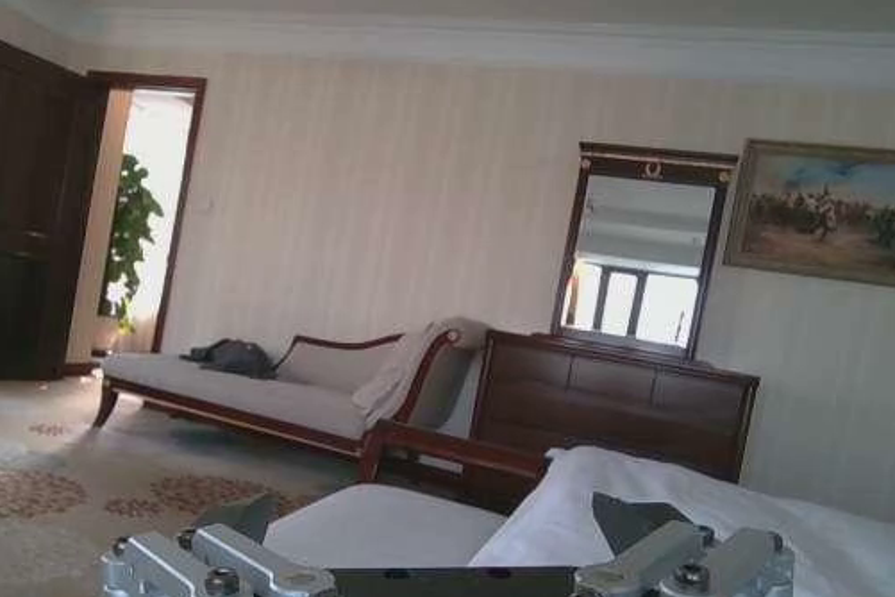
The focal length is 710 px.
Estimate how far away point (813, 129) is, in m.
3.297
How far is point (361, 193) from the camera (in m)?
4.021
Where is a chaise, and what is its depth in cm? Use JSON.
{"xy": [327, 399], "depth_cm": 337.7}
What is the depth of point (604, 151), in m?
3.504
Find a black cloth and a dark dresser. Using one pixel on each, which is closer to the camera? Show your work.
Black cloth: at (233, 354), depth: about 385.8 cm
Dark dresser: at (554, 390), depth: about 318.8 cm
Depths: 318.8 < 385.8
Closer to the camera: dark dresser
